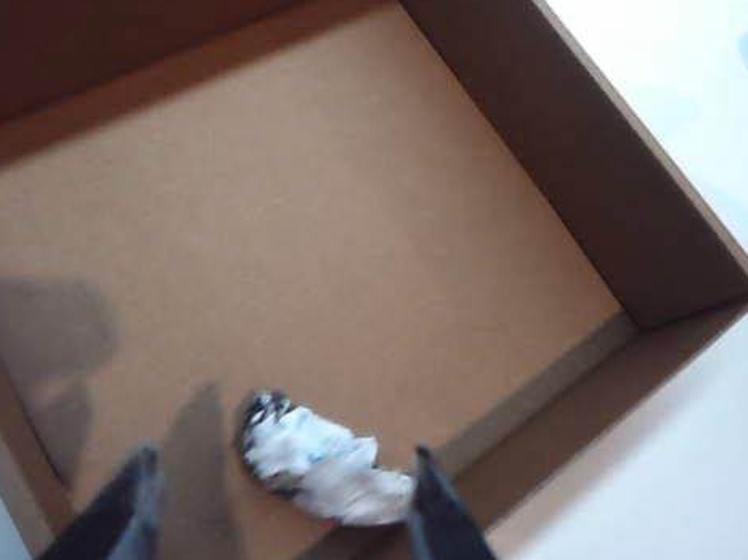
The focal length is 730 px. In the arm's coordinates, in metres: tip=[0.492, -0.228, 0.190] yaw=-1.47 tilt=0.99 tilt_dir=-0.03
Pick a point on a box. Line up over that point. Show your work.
Box: at (212, 116)
Where the gripper would land: (232, 518)
Error right in the picture ≈ -0.021 m
Error up in the picture ≈ 0.134 m
Picture right, in the arm's axes = (cos(yaw), sin(yaw)) = (cos(-1.47), sin(-1.47)) = (0.101, -0.995)
Picture up, in the arm's axes = (-sin(yaw), cos(yaw)) = (0.995, 0.101)
Move = error right · picture right + error up · picture up = -0.021 · (0.101, -0.995) + 0.134 · (0.995, 0.101) = (0.131, 0.034) m
New position = tip + move = (0.492, -0.228) + (0.131, 0.034) = (0.623, -0.194) m
Length of the move = √(0.131² + 0.034²) = 0.135 m
Lined up to begin with (within 0.02 m)? 0.135 ≥ 0.02, so no
